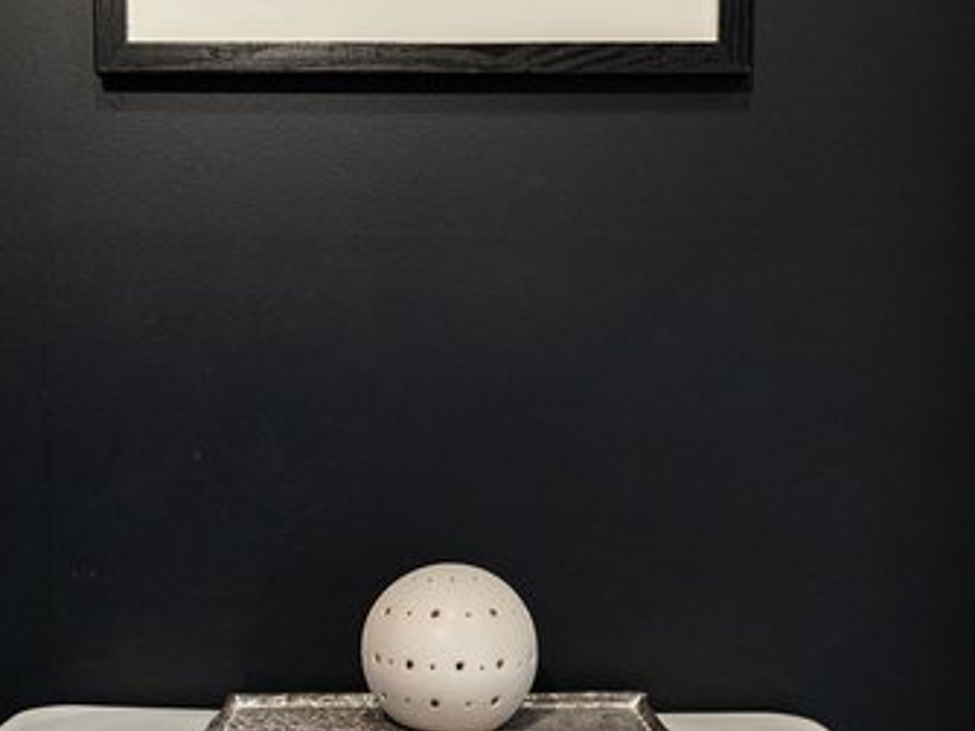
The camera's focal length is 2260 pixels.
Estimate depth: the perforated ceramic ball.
3.7 ft.

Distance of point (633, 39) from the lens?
Around 4.1 ft.

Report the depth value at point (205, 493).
It's roughly 4.2 ft from the lens.

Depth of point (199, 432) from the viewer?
It's about 4.2 ft away.

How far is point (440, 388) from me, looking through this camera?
4.2 ft from the camera.

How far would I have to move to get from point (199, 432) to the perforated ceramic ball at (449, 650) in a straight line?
Roughly 0.8 ft.

